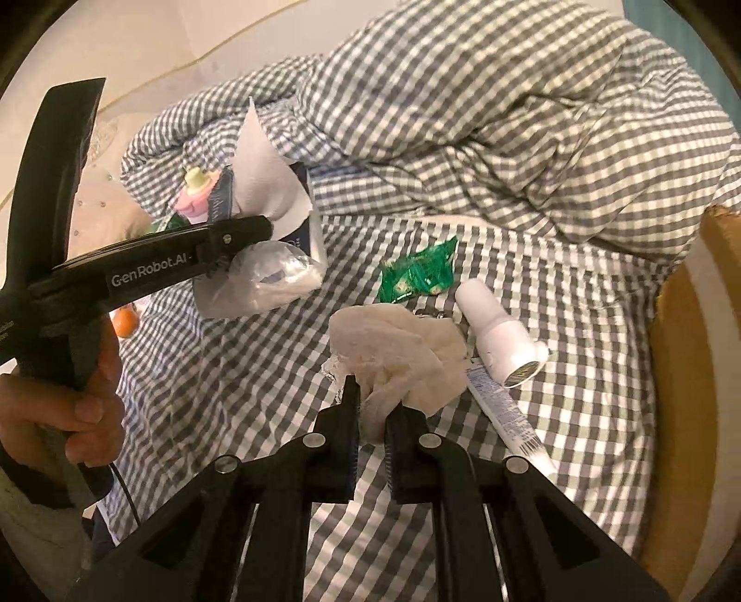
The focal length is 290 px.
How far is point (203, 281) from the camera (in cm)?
14.0
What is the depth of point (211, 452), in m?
0.22
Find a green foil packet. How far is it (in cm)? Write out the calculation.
Position in the image: (425, 272)
Endpoints: (379, 291), (452, 262)
Apparent size = sqrt((452 - 379)^2 + (291 - 262)^2) = 79 px
True size ≈ 7.6 cm
Depth = focal length * true size / apparent size = 290 * 7.6 / 79 = 27.9 cm
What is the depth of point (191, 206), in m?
0.32
